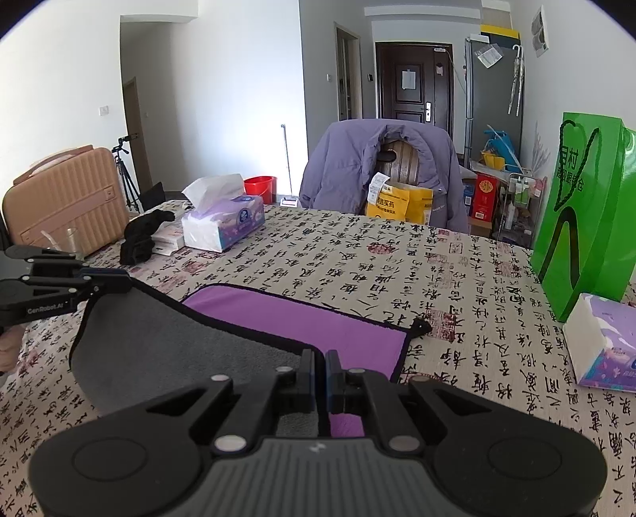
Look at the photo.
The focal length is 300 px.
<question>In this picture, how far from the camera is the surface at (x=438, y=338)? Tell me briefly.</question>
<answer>That's 29.2 cm.</answer>
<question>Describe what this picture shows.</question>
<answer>A robot gripper is in front of a table holding a gray and purple zippered pouch, tissue packs, a tan case and a green bag, with a jacket-draped chair and a dark door behind.</answer>
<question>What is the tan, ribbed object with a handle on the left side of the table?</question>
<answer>It is a hard-shell carrying case that looks like a small suitcase.</answer>
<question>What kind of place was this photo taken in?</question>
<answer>Inside a home with white walls</answer>
